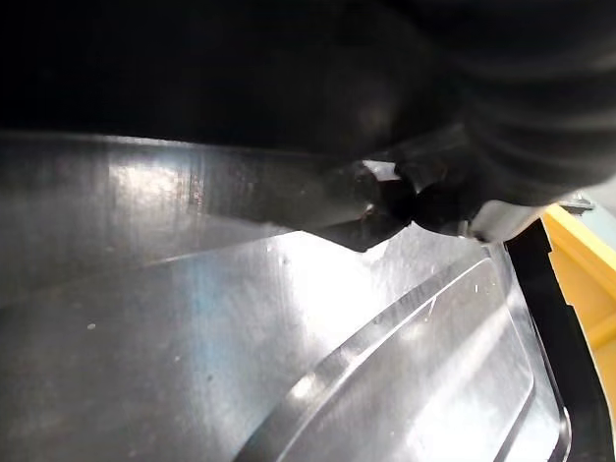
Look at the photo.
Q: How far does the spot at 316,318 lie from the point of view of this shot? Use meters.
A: That's 0.084 m.
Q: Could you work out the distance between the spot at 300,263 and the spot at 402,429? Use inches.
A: Somewhere around 2.4 in.
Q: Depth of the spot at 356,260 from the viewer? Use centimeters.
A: 9.9 cm from the camera.
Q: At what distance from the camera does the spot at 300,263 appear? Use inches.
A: 3.4 in.
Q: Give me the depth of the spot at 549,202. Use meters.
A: That's 0.071 m.
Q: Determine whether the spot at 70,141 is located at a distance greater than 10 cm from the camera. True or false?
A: false
